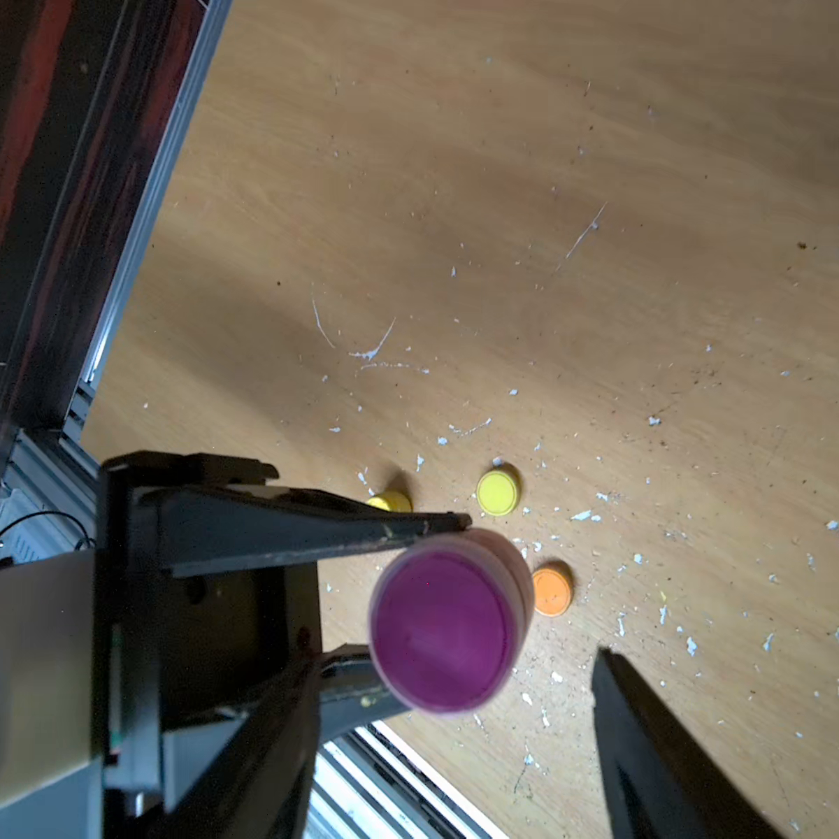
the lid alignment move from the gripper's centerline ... Left 0 cm, up 1 cm
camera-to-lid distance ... 9 cm
